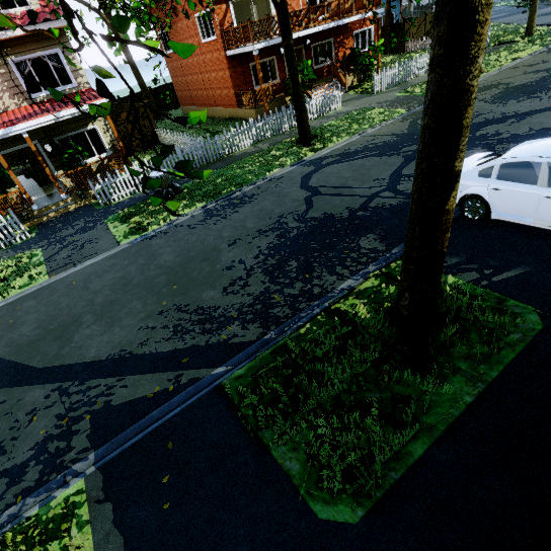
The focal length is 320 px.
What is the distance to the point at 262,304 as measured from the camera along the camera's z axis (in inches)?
267

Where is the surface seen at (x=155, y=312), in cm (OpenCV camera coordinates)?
(-273, 85, 727)

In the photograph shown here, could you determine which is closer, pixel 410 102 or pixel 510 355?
pixel 510 355

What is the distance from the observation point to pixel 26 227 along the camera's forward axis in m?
13.1

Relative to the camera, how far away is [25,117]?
12.5 meters

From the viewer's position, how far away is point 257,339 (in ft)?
19.8

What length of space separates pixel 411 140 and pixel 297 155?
14.8ft

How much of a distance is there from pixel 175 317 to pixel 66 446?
115 inches

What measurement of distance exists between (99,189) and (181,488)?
12662mm

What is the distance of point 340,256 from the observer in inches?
299

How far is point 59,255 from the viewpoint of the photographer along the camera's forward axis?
10.7m

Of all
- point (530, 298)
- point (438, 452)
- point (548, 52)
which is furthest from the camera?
point (548, 52)

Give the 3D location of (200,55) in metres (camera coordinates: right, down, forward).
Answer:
(-4.96, -14.39, 21.40)

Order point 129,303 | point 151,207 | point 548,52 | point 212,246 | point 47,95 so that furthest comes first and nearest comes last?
point 548,52 > point 47,95 > point 151,207 > point 212,246 > point 129,303

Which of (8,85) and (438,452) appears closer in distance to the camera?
(438,452)

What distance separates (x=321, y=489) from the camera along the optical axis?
12.4 ft

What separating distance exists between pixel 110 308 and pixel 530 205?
30.6 feet

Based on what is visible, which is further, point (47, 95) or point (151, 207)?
point (47, 95)

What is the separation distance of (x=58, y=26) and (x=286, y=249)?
13.7 m

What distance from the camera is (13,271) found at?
1035 cm

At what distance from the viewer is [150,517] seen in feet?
12.8

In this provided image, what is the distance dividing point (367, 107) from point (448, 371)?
16.9 meters

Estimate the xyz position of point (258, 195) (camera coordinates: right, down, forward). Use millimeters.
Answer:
(-601, -2781, 11436)
